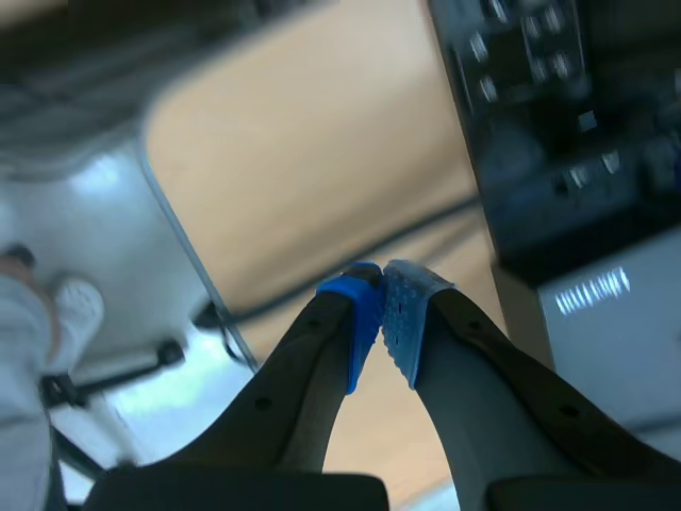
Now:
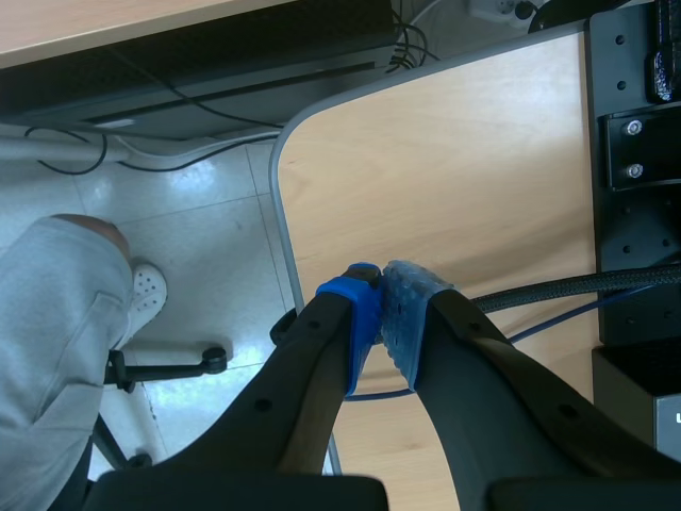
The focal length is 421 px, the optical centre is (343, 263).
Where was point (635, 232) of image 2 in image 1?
[503, 149]
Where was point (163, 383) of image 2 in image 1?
[125, 391]
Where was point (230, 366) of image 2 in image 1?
[189, 359]
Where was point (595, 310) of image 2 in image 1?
[486, 227]
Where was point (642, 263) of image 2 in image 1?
[515, 176]
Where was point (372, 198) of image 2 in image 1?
[254, 168]
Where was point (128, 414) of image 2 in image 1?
[96, 428]
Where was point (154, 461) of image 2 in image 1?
[138, 465]
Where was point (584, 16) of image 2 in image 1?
out of view
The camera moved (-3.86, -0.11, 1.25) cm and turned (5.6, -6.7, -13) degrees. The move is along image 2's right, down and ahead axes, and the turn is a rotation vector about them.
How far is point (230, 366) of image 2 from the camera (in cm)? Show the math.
In image 1: (189, 359)
Lens distortion: small
With the camera's turn undone = (189, 359) rotated by (-5.6, 6.7, 13) degrees = (218, 367)
Shift in x = 218 - 230 = -12 px
Pixels from centre = 218 - 343 = -125 px
Depth = (focal length × move right - pixels from centre × move ahead) / shift = (421 × (-3.86) - (-125) × 1.25) / (-12) = (-1625.06 - (-156.25)) / (-12) = -1468.81 / (-12) = 122.4 cm
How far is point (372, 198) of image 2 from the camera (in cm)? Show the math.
In image 1: (254, 168)
Lens distortion: small
With the camera's turn undone = (254, 168) rotated by (-5.6, 6.7, 13) degrees = (323, 200)
Shift in x = 323 - 372 = -49 px
Pixels from centre = 323 - 343 = -20 px
Depth = (focal length × move right - pixels from centre × move ahead) / shift = (421 × (-3.86) - (-20) × 1.25) / (-49) = (-1625.06 - (-25)) / (-49) = -1600.06 / (-49) = 32.7 cm
